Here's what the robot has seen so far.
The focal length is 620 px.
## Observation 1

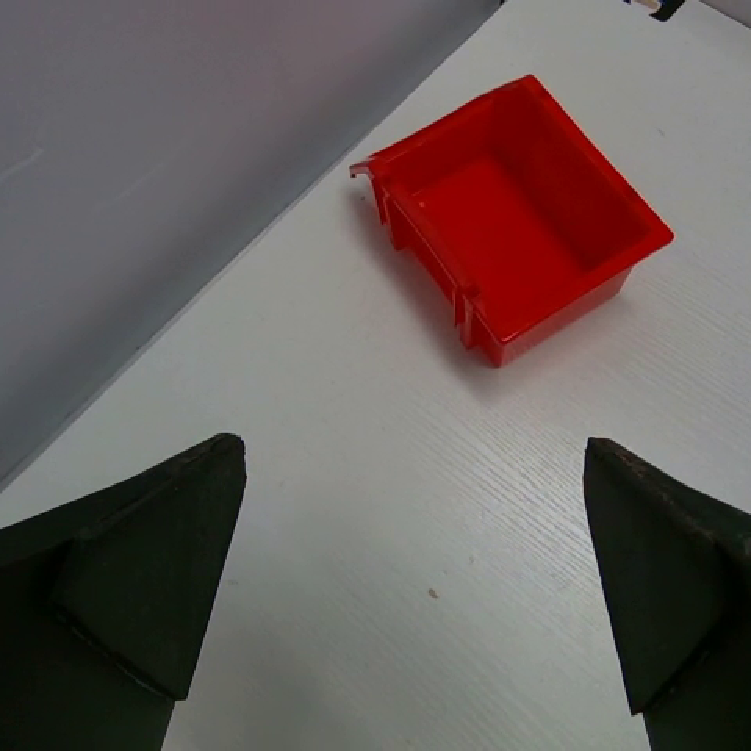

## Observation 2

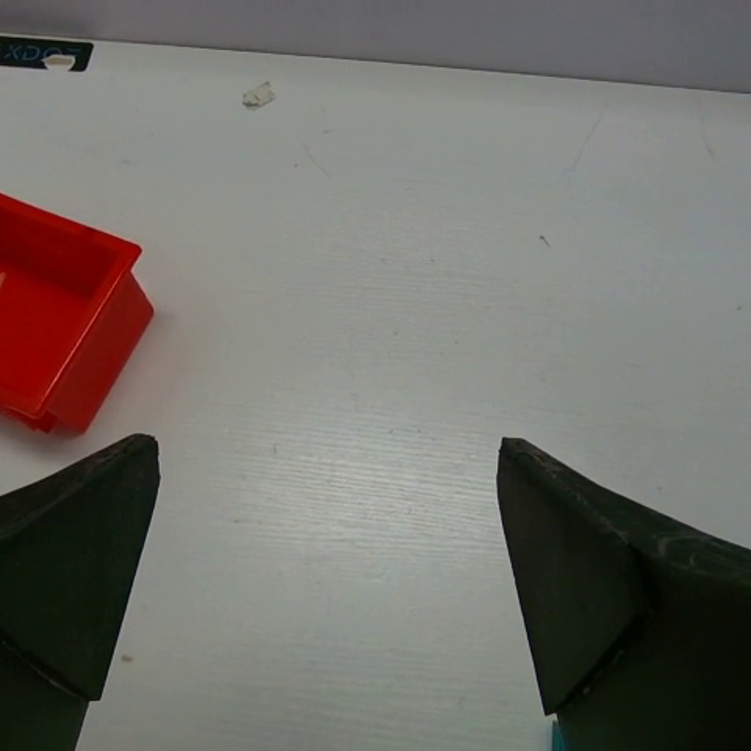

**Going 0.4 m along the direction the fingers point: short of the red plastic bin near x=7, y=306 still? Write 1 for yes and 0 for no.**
0

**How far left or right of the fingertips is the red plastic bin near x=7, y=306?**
About 0.244 m to the left, I think.

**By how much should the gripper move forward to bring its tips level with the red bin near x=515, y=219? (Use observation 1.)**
0.284 m forward.

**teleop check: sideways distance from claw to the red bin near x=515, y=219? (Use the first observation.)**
Should be 0.062 m to the right.

